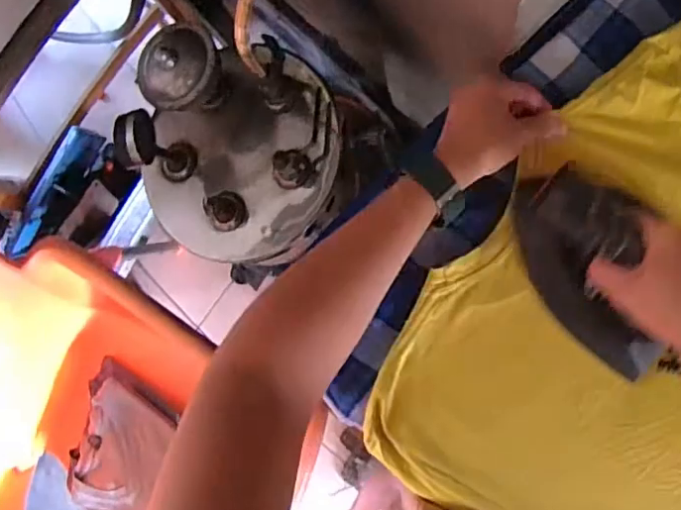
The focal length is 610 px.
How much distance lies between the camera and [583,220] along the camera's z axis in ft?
1.279

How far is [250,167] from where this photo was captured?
79.1 cm

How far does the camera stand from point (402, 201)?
406 mm

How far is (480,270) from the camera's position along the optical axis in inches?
20.25

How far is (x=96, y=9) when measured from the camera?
141.1 centimetres

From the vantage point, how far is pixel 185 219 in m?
0.788

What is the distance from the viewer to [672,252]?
0.361m

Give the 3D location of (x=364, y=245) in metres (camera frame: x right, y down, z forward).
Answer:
(0.016, -0.006, 0.399)

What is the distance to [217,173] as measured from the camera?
79.6cm

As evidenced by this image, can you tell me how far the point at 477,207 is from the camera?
51.1cm
